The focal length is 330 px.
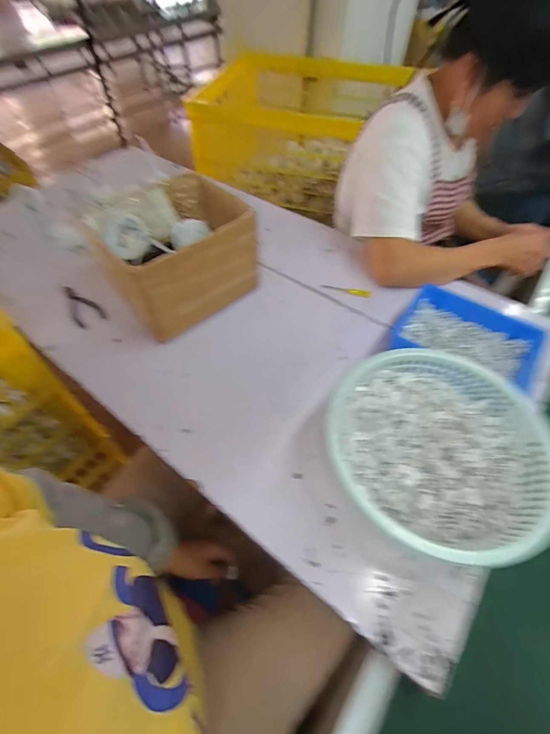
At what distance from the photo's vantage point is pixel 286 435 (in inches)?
18.70

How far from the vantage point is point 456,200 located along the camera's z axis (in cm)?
72.2

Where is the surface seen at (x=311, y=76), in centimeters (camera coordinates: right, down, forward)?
(16.8, -133.8, 152.7)

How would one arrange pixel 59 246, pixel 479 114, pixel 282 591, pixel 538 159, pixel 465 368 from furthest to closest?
pixel 538 159 > pixel 59 246 > pixel 479 114 > pixel 282 591 > pixel 465 368

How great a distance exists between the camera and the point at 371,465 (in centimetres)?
40.3

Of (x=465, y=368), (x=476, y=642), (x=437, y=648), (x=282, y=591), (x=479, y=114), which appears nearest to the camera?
(x=437, y=648)

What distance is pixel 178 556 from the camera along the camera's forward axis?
0.50 m

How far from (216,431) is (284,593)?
267 mm

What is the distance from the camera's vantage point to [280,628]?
0.47m

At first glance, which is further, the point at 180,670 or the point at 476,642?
the point at 476,642

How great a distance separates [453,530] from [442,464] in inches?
3.20

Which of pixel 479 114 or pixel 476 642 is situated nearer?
pixel 479 114

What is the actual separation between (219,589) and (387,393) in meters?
0.55

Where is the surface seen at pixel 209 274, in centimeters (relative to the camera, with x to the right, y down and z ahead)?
(-10.7, -15.1, 54.2)

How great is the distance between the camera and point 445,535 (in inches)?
13.93

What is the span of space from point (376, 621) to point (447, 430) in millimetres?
231

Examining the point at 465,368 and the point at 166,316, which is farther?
the point at 166,316

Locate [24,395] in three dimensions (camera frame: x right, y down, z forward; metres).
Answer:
(-0.467, 0.053, 0.620)

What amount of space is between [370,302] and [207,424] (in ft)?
1.25

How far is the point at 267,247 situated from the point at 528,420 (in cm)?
57.8

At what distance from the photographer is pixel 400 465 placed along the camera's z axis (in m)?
0.41

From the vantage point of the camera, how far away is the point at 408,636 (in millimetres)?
347

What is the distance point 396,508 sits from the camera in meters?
0.37
